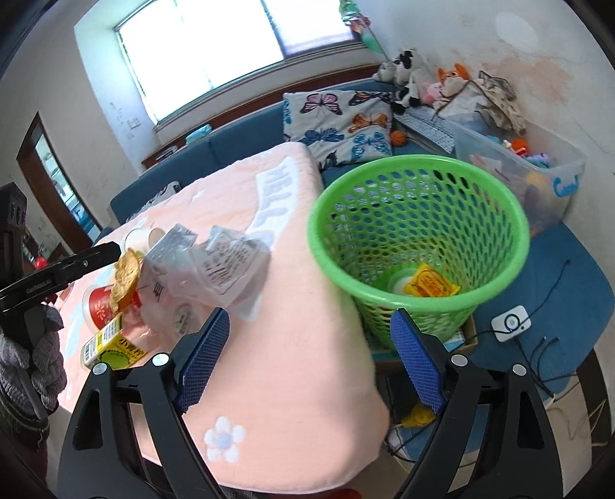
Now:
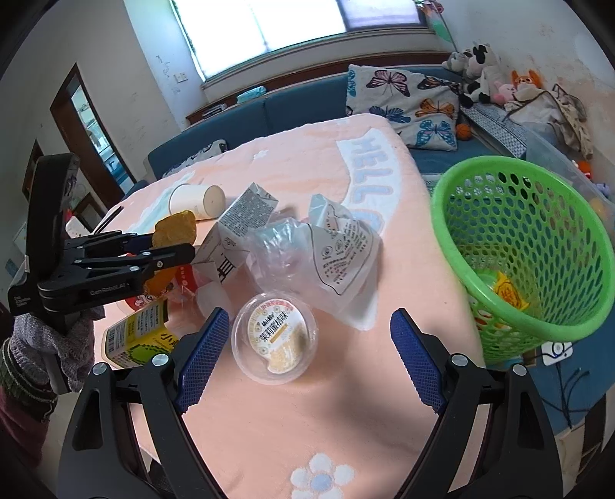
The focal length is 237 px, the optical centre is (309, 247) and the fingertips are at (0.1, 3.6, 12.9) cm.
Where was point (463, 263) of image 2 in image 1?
[325, 259]
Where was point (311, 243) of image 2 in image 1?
[193, 260]
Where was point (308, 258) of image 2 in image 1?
[194, 270]
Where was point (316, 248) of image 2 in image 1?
[197, 264]
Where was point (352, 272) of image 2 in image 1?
[234, 278]
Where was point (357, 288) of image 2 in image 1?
[239, 289]
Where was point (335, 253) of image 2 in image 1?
[215, 265]
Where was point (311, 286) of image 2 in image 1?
[201, 291]
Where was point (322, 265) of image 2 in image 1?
[206, 274]
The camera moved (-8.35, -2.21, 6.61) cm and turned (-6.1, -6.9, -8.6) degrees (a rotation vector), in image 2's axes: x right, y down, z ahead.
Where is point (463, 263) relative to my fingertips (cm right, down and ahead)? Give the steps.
Match in image 1: (325, 259)
Lens distortion: too large to triangulate
Depth by eye ≈ 16.6 cm
Right of the camera ≈ 12.7 cm
Down from the camera ≈ 1.3 cm
Offset = (right, down, depth) − fingertips = (12.7, 1.3, 16.6) − (0.1, 3.6, 12.9) = (12.6, -2.3, 3.7) cm
Would the fingertips close on that exact spot? no
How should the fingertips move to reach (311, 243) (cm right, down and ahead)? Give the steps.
Match in image 1: (193, 260)
Lens distortion: too large to triangulate
Depth by eye ≈ 14.6 cm
Right of the camera = (x − centre x) × depth ÷ focal length = (311 − 309) × 14.6 ÷ 237 = 0.1 cm
Down from the camera = (y − centre y) × depth ÷ focal length = (243 − 247) × 14.6 ÷ 237 = -0.2 cm
Offset = (right, down, depth) − fingertips = (0.1, -0.2, 14.6) − (0.1, 3.6, 12.9) = (0.0, -3.8, 1.7) cm
Would the fingertips close on that exact spot? no
